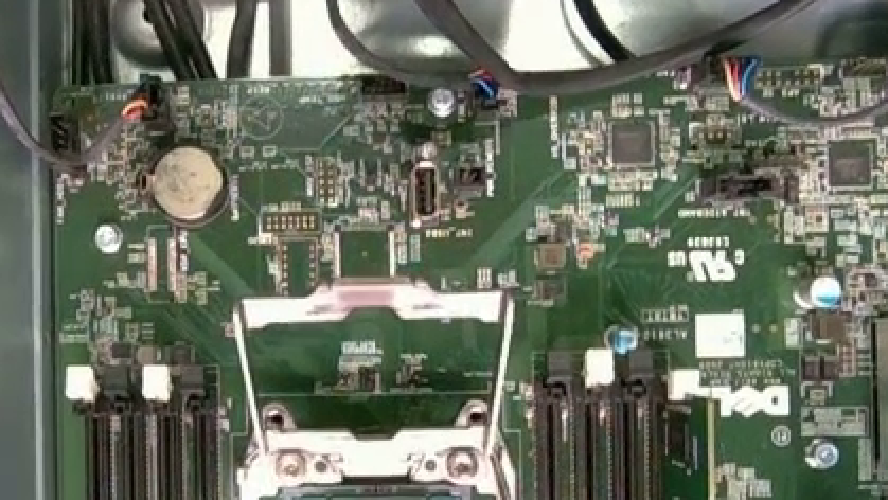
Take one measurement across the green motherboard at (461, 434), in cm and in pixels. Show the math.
Real span ≈ 22.6 cm
Edges: (60, 434), (880, 434)
Span in pixels = 880 - 60 = 820 px
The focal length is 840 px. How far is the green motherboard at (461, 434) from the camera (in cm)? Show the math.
Depth = focal length · real span / span in pixels = 840 · 22.6 / 820 = 23.2 cm
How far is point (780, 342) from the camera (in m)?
0.226
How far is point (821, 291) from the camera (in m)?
0.217
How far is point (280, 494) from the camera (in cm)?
23.0
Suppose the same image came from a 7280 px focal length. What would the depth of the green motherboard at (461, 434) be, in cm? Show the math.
Depth = focal length · real span / span in pixels = 7280 · 22.6 / 820 = 200.6 cm
